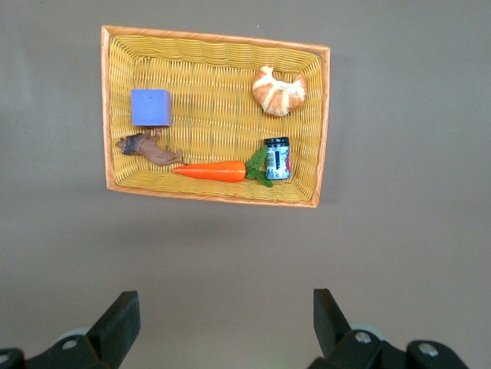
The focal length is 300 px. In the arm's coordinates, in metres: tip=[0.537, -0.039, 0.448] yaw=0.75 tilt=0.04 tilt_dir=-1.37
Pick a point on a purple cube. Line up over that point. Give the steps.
Purple cube: at (150, 104)
Going straight down, the gripper lands at: (244, 183)
Error right in the image ~ -0.161 m
Error up in the image ~ 0.149 m
Image right, in the arm's axes = (cos(yaw), sin(yaw)) = (cos(0.75), sin(0.75)) = (0.732, 0.682)
Image up, in the arm's axes = (-sin(yaw), cos(yaw)) = (-0.682, 0.732)
Move = error right * image right + error up * image up = -0.161 * (0.732, 0.682) + 0.149 * (-0.682, 0.732) = (-0.219, -0.001) m
New position = tip + move = (0.537, -0.039) + (-0.219, -0.001) = (0.318, -0.040) m
Length of the move = sqrt((-0.219)**2 + (-0.001)**2) = 0.219 m
Lined up to begin with (within 0.02 m)? 0.219 >= 0.02, so no
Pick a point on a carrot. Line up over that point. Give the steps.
Carrot: at (231, 171)
Going straight down, the gripper lands at: (244, 183)
Error right in the image ~ -0.023 m
Error up in the image ~ 0.027 m
Image right, in the arm's axes = (cos(yaw), sin(yaw)) = (cos(0.75), sin(0.75)) = (0.732, 0.682)
Image up, in the arm's axes = (-sin(yaw), cos(yaw)) = (-0.682, 0.732)
Move = error right * image right + error up * image up = -0.023 * (0.732, 0.682) + 0.027 * (-0.682, 0.732) = (-0.035, 0.004) m
New position = tip + move = (0.537, -0.039) + (-0.035, 0.004) = (0.502, -0.035) m
Length of the move = sqrt((-0.035)**2 + 0.004**2) = 0.035 m
Lined up to begin with (within 0.02 m)? 0.035 >= 0.02, so no
